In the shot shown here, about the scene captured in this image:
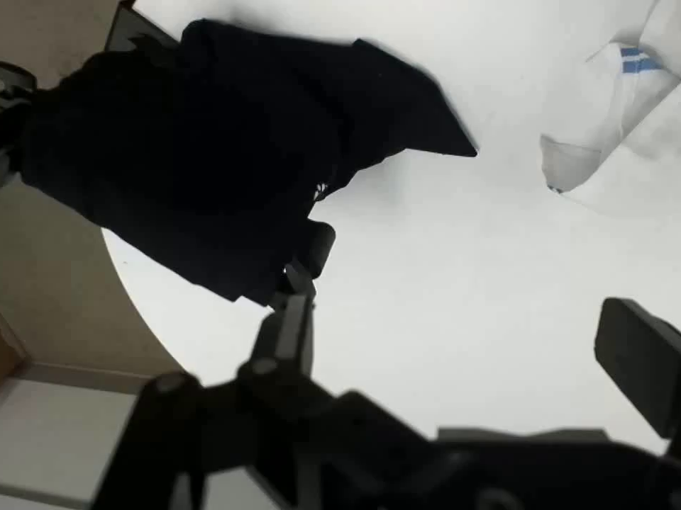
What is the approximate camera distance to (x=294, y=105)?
473 millimetres

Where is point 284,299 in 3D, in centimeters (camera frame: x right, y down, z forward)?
(-4.4, 3.6, 41.2)

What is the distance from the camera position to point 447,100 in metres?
0.552

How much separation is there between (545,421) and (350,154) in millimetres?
539

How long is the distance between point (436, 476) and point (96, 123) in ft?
1.269

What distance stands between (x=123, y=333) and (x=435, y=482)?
218.7cm

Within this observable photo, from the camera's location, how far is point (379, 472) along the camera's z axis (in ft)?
0.263

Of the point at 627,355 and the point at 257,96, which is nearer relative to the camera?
the point at 627,355

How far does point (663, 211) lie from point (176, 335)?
0.739 m

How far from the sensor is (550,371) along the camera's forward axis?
0.738 m

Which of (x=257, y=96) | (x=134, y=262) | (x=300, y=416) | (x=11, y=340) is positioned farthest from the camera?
(x=11, y=340)

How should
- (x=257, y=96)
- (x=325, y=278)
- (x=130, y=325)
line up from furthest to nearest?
(x=130, y=325) > (x=325, y=278) > (x=257, y=96)

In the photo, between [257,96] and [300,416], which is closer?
[300,416]

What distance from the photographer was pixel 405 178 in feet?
2.028

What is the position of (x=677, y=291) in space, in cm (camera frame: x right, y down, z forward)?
(40.6, 4.4, 61.6)

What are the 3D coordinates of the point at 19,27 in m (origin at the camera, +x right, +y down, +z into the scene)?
(-0.839, -0.596, 1.388)

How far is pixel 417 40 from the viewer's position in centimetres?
52.5

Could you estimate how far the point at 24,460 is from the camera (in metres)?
2.073

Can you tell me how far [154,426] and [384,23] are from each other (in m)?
0.510

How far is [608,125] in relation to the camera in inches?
20.67

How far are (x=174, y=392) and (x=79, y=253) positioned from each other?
1972mm

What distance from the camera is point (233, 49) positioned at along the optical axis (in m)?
0.488

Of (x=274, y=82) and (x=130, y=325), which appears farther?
(x=130, y=325)
